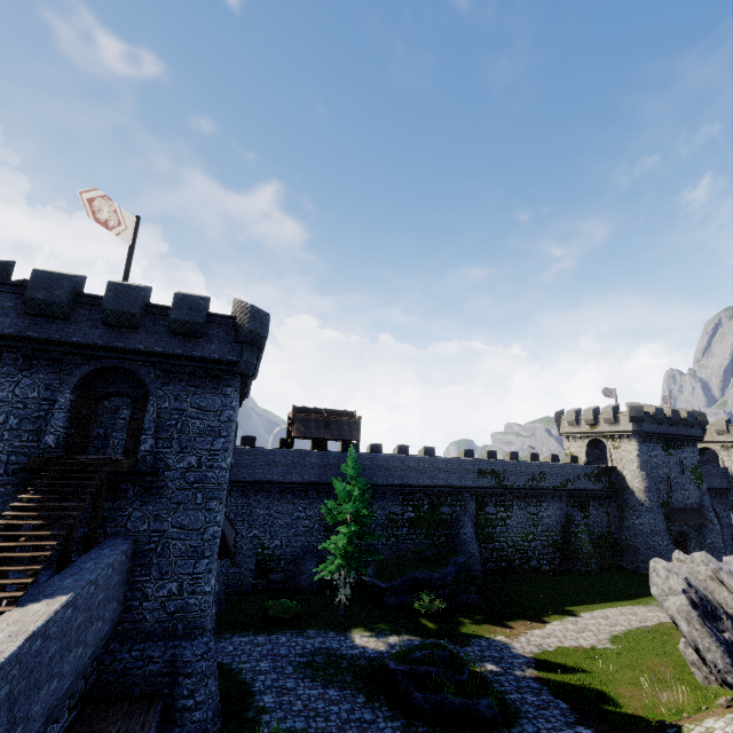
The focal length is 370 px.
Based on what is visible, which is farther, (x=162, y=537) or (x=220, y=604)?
(x=220, y=604)

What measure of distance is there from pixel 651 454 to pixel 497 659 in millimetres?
32120

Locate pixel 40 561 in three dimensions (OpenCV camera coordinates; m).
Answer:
(-8.31, 4.98, 9.35)

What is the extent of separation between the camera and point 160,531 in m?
15.0

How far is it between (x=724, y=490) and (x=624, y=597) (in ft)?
99.6

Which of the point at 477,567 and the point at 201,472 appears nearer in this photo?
the point at 201,472

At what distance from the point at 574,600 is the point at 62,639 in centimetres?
3275

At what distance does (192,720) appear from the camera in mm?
13227

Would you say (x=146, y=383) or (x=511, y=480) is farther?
(x=511, y=480)

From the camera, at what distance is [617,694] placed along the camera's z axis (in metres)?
16.6

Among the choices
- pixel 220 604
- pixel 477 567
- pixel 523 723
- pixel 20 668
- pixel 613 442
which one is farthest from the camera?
pixel 613 442

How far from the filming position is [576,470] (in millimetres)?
39531

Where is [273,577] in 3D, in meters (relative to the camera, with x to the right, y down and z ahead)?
(-7.29, 16.50, 28.61)

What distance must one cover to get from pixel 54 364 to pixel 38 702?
11.5 m

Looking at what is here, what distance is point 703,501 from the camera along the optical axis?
134 ft

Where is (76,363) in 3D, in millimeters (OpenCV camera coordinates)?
(-12013, -118, 15164)

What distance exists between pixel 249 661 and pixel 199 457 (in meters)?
11.1

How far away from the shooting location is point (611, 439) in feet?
139

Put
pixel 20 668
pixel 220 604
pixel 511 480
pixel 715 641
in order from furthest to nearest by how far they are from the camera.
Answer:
pixel 511 480 > pixel 220 604 > pixel 715 641 > pixel 20 668

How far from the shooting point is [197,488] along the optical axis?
15.7 metres

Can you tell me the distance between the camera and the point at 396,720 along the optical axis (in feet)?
48.0

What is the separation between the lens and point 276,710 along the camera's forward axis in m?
14.8

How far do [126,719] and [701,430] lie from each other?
56074 millimetres
